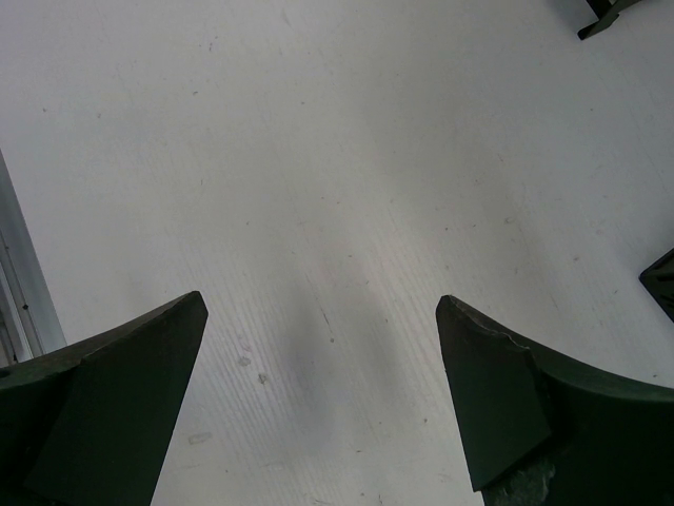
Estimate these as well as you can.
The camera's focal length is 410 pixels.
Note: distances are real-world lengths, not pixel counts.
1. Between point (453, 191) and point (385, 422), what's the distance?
0.147 m
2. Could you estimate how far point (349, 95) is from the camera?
0.268 m
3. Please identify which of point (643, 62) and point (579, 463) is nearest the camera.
point (579, 463)
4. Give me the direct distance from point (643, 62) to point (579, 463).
0.302 m
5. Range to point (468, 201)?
0.259 m
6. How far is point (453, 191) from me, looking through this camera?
0.260 m
